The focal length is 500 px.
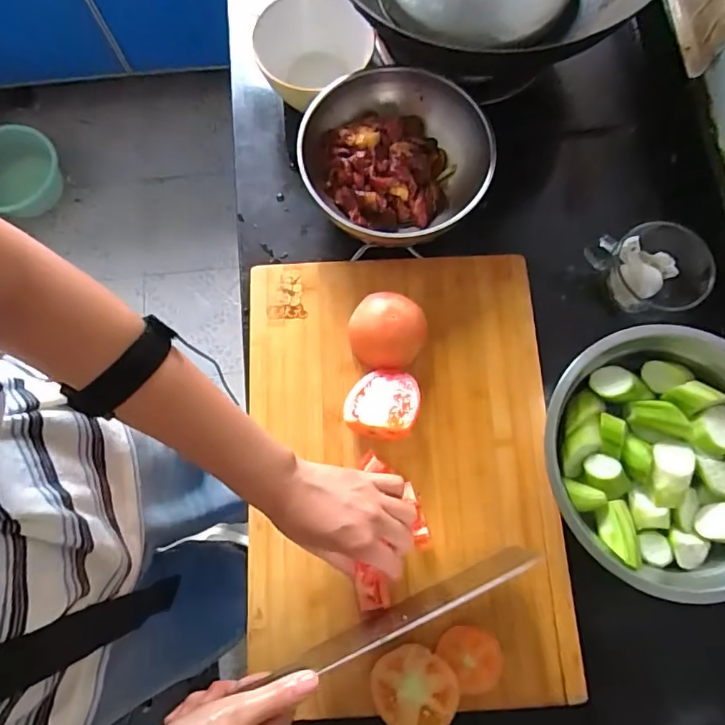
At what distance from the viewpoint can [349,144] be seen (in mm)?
530

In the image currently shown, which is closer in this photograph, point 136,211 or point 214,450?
point 214,450

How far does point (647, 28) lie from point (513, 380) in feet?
1.693

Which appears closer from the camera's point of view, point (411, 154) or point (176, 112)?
point (411, 154)

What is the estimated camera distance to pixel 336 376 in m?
0.511

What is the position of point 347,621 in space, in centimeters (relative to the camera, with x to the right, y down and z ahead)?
(-1.3, 23.1, 44.7)

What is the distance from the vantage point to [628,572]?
427mm

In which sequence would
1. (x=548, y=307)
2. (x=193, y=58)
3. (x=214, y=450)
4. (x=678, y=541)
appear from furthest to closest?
(x=193, y=58), (x=548, y=307), (x=678, y=541), (x=214, y=450)

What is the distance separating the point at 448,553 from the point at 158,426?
0.292 m

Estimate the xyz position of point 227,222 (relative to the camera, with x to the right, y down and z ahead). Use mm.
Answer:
(-387, -401, 1431)

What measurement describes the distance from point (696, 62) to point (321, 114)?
0.432 metres

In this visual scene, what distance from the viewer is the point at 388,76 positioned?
0.521m

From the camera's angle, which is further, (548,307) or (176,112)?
(176,112)

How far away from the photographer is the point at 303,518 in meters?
0.383

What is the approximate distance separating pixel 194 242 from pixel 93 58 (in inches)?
21.03

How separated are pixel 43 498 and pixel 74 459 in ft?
0.152

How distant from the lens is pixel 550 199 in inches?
30.86

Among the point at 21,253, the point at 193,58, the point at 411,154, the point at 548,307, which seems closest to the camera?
the point at 21,253

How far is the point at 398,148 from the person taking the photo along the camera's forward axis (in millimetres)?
530

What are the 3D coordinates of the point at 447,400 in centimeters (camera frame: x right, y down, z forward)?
(8.6, 3.8, 50.5)

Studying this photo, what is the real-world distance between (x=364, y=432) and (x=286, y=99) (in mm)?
393

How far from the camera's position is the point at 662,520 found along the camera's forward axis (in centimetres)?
44.7

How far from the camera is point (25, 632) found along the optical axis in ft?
1.005
